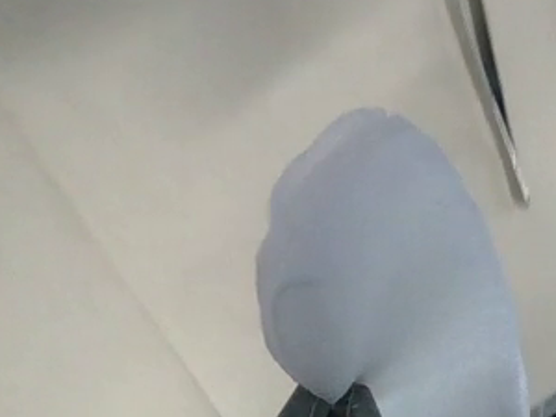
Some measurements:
In this picture, how far from the camera is the spot at pixel (208, 371)?
0.280 m
What's the depth to the spot at pixel (215, 173)?
0.260 m
Give the depth of the spot at pixel (71, 236) relative to the camera.
0.250 m
The spot at pixel (210, 19) or the spot at pixel (505, 136), which one's closer?
the spot at pixel (210, 19)
From where this photo was taken, how far away is the spot at pixel (456, 145)?
0.287 m
